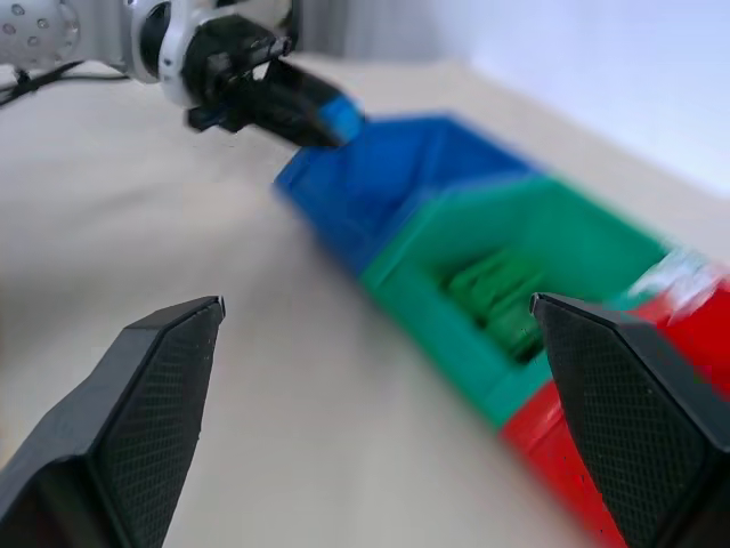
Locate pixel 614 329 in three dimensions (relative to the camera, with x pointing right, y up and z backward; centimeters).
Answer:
(4.2, -0.9, -7.4)

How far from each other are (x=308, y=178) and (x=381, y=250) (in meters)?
0.10

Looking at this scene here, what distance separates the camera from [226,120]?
0.969ft

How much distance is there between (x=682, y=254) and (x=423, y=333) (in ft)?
0.57

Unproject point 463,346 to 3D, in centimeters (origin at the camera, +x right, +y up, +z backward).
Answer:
(5.8, -4.1, -24.9)

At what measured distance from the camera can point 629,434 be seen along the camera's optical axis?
2.69 inches

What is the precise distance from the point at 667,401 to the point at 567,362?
1.07 inches

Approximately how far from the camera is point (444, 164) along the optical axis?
40.9 centimetres

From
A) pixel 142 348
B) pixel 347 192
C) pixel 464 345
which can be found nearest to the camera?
pixel 142 348

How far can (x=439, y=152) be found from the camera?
408 mm

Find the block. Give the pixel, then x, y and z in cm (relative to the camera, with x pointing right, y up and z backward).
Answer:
[339,117], at (-1.2, 9.5, -27.5)

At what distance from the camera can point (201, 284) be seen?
310 mm

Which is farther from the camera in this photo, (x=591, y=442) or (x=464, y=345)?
(x=464, y=345)

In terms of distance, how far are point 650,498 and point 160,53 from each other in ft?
1.00

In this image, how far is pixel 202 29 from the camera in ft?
0.85

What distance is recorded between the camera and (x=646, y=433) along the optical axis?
0.07 metres

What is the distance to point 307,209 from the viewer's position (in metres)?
0.32

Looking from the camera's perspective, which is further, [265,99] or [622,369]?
[265,99]
